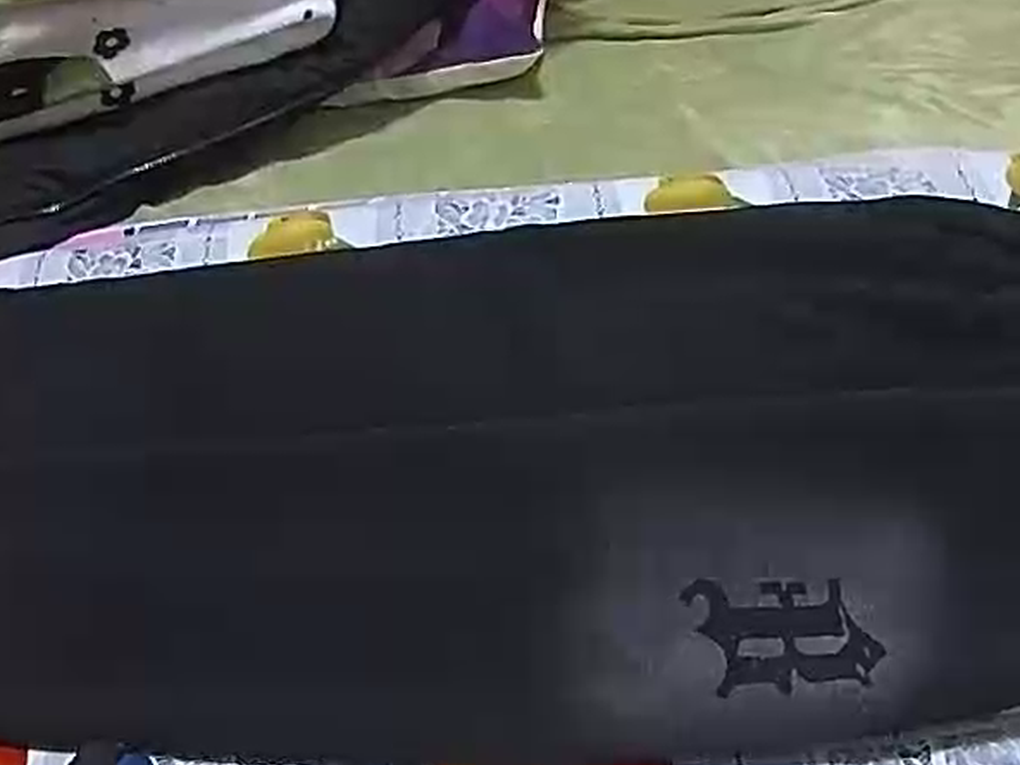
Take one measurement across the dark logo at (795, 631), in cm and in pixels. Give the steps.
Real size ≈ 6.0 cm
Endpoints: (703, 638), (863, 627)
Size in the image = √((863 - 703)² + (638 - 627)²) = 160 px
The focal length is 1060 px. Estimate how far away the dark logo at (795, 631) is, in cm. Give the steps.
Depth = focal length × real size / size in the image = 1060 × 6.0 / 160 = 39.8 cm
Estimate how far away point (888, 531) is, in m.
0.413
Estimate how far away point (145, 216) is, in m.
0.678
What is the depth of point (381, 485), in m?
0.441
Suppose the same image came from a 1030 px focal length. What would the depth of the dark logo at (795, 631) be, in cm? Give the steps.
Depth = focal length × real size / size in the image = 1030 × 6.0 / 160 = 38.6 cm
